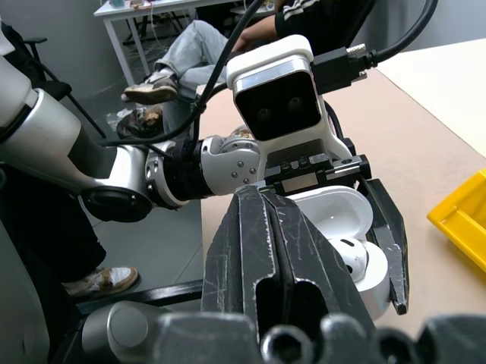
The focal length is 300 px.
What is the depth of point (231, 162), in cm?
26.5
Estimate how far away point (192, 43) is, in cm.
113.2
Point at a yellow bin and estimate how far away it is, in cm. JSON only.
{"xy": [459, 216], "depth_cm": 27.7}
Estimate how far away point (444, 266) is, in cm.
27.9
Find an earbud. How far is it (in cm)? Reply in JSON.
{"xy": [351, 250], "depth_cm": 10.8}
